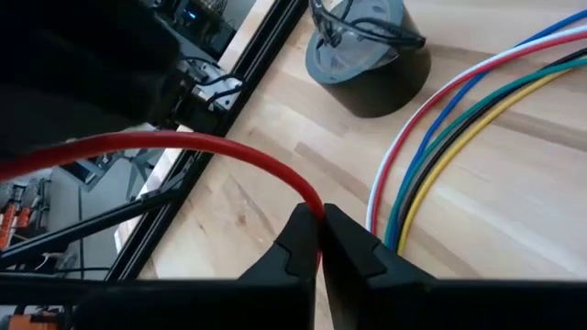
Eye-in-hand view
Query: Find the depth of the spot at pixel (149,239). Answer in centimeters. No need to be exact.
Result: 52
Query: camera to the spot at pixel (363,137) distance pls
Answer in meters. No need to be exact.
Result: 0.32
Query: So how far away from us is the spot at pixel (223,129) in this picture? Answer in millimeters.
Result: 498
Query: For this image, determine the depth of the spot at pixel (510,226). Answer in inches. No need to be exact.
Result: 8
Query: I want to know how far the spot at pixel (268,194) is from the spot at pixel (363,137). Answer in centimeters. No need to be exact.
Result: 14
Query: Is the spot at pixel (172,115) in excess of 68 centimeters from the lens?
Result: no
